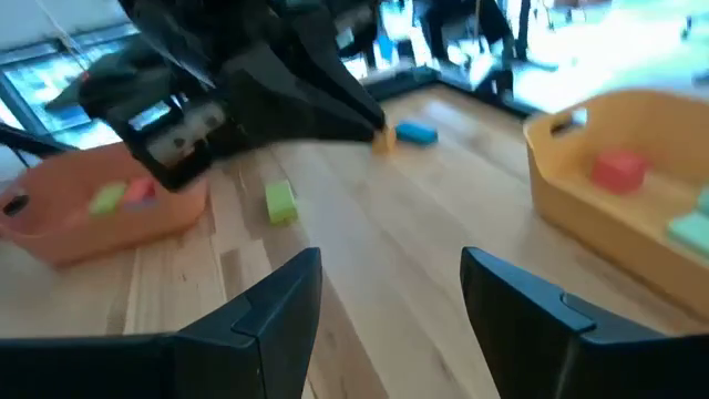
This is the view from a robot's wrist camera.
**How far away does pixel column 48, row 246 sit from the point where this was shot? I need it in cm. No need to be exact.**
The camera is 37 centimetres from pixel column 48, row 246.

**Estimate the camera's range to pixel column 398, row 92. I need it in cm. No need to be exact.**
That's 62 centimetres.

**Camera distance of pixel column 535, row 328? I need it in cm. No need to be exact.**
7 centimetres.

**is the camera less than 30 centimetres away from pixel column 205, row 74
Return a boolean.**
True

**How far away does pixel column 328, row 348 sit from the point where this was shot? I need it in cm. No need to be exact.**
Around 26 centimetres.

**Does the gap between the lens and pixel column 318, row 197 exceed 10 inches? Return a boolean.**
True

